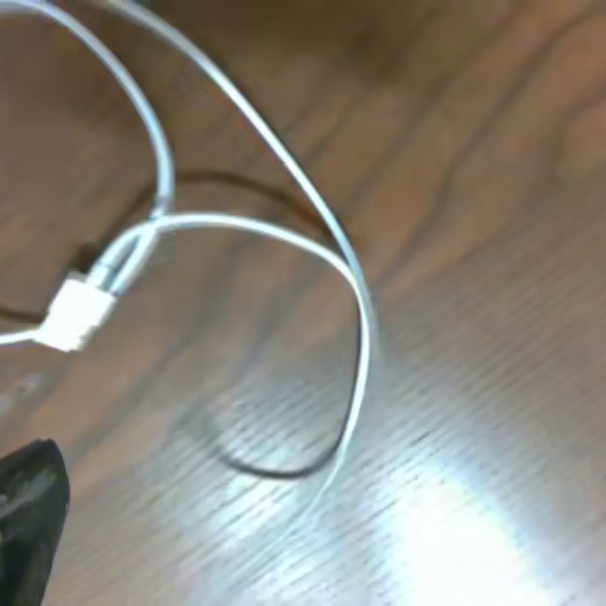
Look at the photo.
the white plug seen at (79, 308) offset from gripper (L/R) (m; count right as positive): -0.082
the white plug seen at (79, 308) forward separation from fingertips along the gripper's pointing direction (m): 0.086
